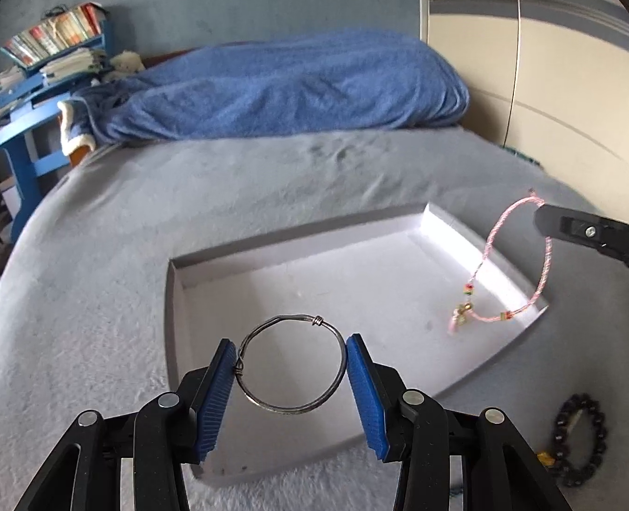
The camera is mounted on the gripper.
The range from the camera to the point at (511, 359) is 0.187 m.
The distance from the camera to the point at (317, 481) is 0.126 m.
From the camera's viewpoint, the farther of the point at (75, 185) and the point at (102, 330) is the point at (75, 185).
